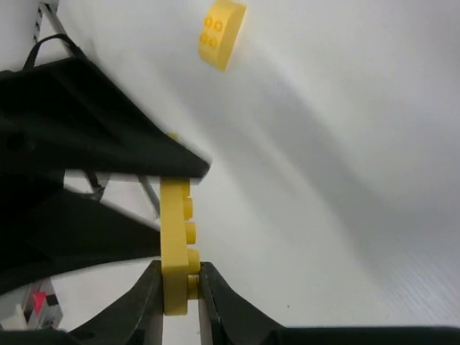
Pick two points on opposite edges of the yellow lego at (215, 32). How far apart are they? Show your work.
Physical size ≈ 3.4 cm
Edge pixels: (204, 28), (235, 39)
Apparent size = √((235 - 204)² + (39 - 28)²) = 33 px
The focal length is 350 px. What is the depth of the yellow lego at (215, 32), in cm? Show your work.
Depth = focal length · physical size / apparent size = 350 · 3.4 / 33 = 36.1 cm
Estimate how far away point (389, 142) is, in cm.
25.6
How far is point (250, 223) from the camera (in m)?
0.37
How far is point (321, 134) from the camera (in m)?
0.30
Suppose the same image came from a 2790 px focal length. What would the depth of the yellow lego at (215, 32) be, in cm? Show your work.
Depth = focal length · physical size / apparent size = 2790 · 3.4 / 33 = 287.5 cm
